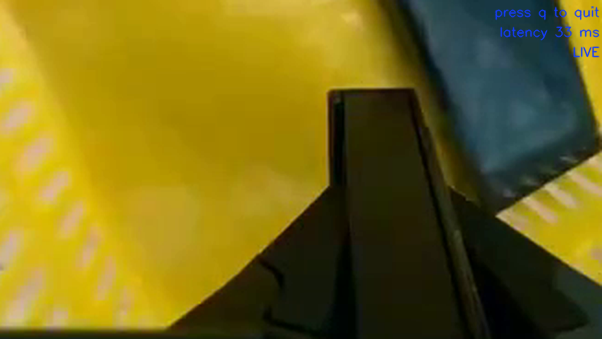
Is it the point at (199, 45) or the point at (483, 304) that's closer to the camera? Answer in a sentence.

Of the point at (199, 45) and the point at (483, 304), nearest the camera position is the point at (483, 304).

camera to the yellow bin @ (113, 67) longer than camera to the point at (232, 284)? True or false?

True

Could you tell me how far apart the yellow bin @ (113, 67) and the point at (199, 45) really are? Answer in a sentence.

The direct distance between the yellow bin @ (113, 67) and the point at (199, 45) works out to 18 mm.

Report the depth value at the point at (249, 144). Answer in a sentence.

The point at (249, 144) has a depth from the camera of 136 mm.

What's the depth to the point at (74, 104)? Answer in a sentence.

The range from the camera to the point at (74, 104) is 122 mm.

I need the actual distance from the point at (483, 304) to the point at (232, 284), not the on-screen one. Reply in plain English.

Straight-line distance, the point at (483, 304) to the point at (232, 284): 31 mm.

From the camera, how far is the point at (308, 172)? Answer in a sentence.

The point at (308, 172) sits 142 mm from the camera.

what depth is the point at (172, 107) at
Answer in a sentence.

The point at (172, 107) is at a depth of 129 mm.

